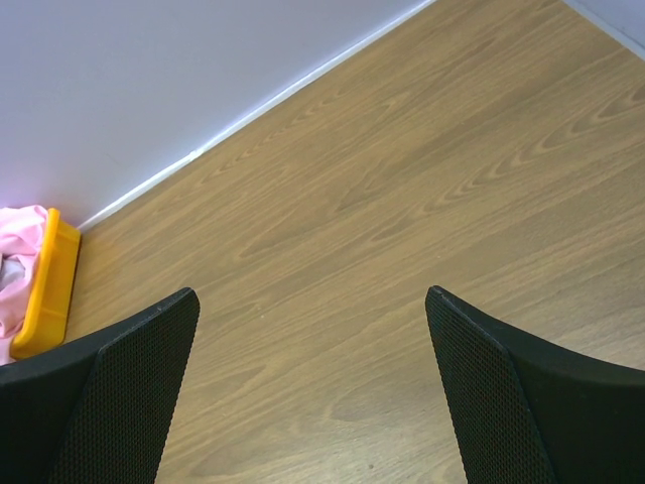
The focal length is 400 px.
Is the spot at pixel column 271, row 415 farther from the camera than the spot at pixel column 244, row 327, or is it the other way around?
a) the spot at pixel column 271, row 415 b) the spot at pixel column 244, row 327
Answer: b
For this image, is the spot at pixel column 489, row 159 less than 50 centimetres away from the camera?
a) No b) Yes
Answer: b
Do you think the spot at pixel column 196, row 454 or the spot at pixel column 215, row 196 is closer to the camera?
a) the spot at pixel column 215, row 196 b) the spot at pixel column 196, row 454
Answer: b
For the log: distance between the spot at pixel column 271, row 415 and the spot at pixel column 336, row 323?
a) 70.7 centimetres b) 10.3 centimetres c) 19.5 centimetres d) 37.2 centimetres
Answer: b
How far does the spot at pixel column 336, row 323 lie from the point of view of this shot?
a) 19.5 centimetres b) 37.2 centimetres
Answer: b
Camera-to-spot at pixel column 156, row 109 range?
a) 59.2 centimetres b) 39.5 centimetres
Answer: a
